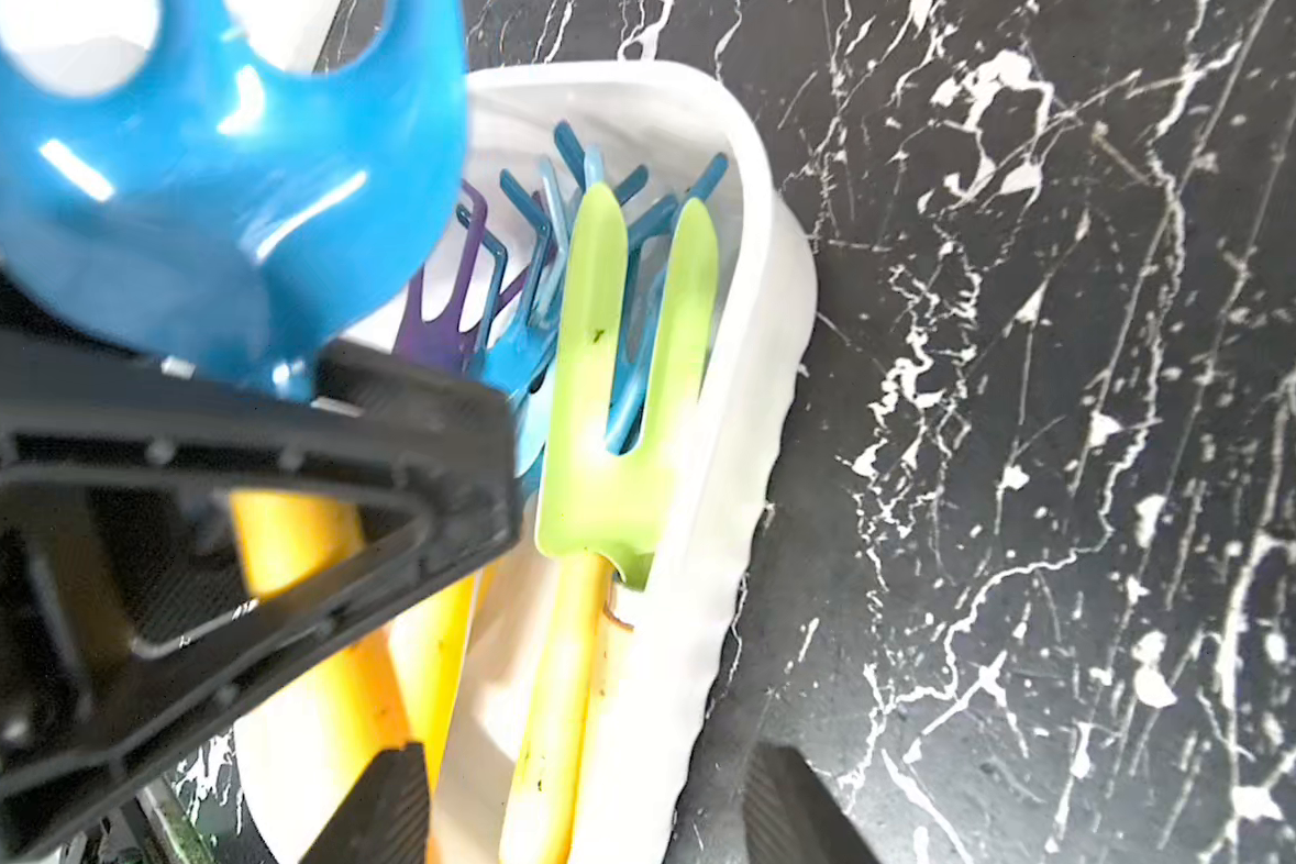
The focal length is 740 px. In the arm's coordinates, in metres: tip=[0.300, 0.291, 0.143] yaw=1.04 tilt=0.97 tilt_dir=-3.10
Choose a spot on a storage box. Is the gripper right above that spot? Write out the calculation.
Storage box: at (777, 291)
Spot straight below the gripper: (899, 699)
Error right in the picture ~ -0.006 m
Error up in the picture ~ 0.093 m
Picture right, in the arm's axes = (cos(yaw), sin(yaw)) = (cos(1.04), sin(1.04)) = (0.506, 0.862)
Picture up, in the arm's axes = (-sin(yaw), cos(yaw)) = (-0.862, 0.506)
Move = error right * picture right + error up * picture up = -0.006 * (0.506, 0.862) + 0.093 * (-0.862, 0.506) = (-0.083, 0.042) m
New position = tip + move = (0.300, 0.291) + (-0.083, 0.042) = (0.217, 0.333) m
Distance to move = sqrt((-0.083)**2 + 0.042**2) = 0.093 m
Lined up (within 0.02 m)? 0.093 >= 0.02, so no
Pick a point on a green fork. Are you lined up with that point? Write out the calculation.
Green fork: at (594, 500)
Spot straight below the gripper: (899, 699)
Error right in the picture ~ -0.057 m
Error up in the picture ~ 0.046 m
Picture right, in the arm's axes = (cos(yaw), sin(yaw)) = (cos(1.04), sin(1.04)) = (0.506, 0.862)
Picture up, in the arm's axes = (-sin(yaw), cos(yaw)) = (-0.862, 0.506)
Move = error right * picture right + error up * picture up = -0.057 * (0.506, 0.862) + 0.046 * (-0.862, 0.506) = (-0.068, -0.026) m
New position = tip + move = (0.300, 0.291) + (-0.068, -0.026) = (0.232, 0.265) m
Distance to move = sqrt((-0.068)**2 + (-0.026)**2) = 0.073 m
Lined up (within 0.02 m)? 0.073 >= 0.02, so no
